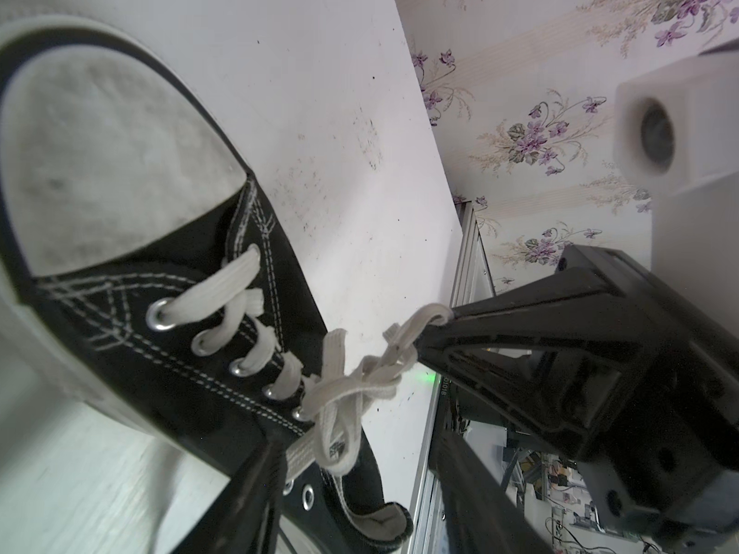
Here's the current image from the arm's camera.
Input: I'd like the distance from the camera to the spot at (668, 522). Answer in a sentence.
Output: The camera is separated from the spot at (668, 522) by 11.3 centimetres.
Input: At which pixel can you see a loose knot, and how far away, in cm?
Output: (349, 388), 11.0 centimetres
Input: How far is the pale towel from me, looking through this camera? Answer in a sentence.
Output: I can't tell, because I don't see any pale towel.
